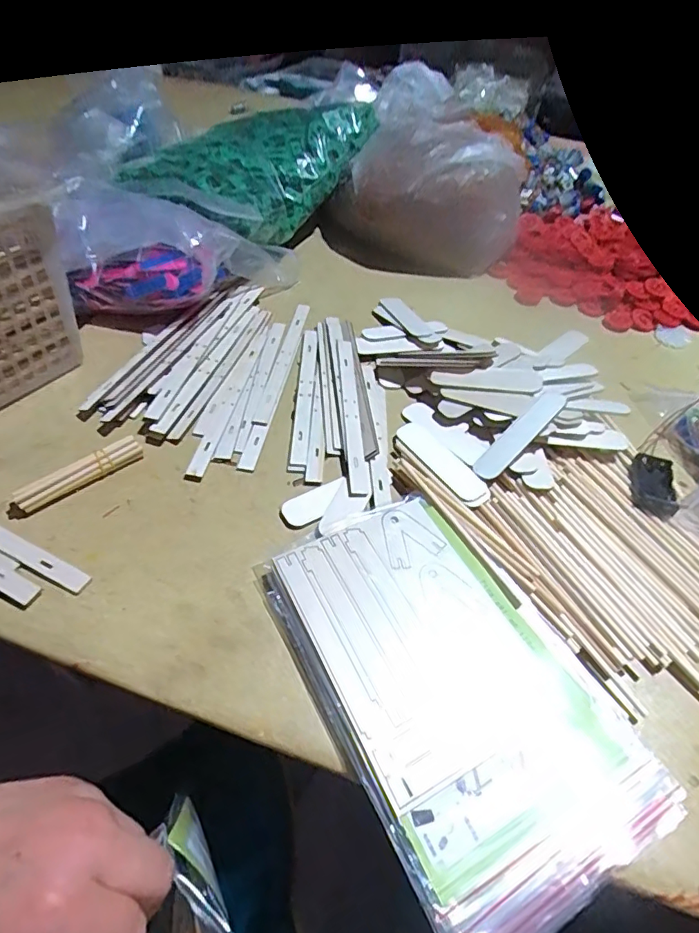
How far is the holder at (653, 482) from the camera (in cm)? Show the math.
Edges: (650, 454), (661, 520)
Real size ≈ 5.8 cm
Apparent size = √((661 - 650)² + (520 - 454)²) = 67 px
Focal length ≈ 510 px
Distance = focal length × real size / apparent size = 510 × 5.8 / 67 = 44.1 cm
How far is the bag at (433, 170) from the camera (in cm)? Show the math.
Edges: (442, 75), (351, 259)
Real size ≈ 28.1 cm
Apparent size = √((442 - 351)² + (259 - 75)²) = 205 px
Distance = focal length × real size / apparent size = 510 × 28.1 / 205 = 69.9 cm
